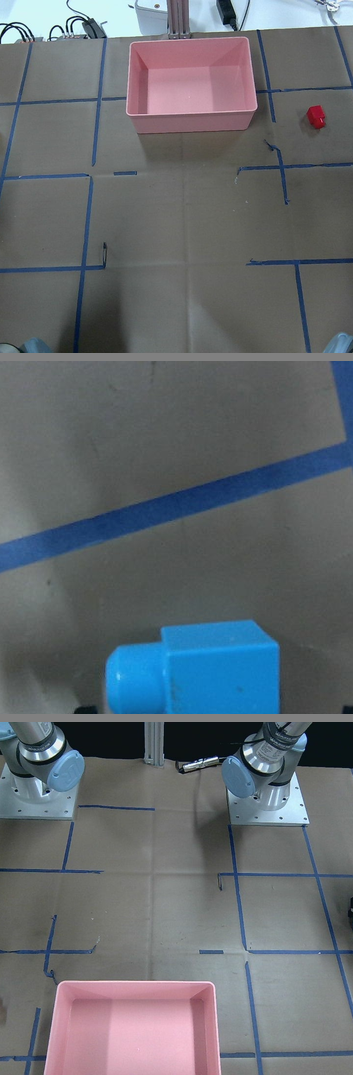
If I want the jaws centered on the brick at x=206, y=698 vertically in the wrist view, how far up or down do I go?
up by 18 mm
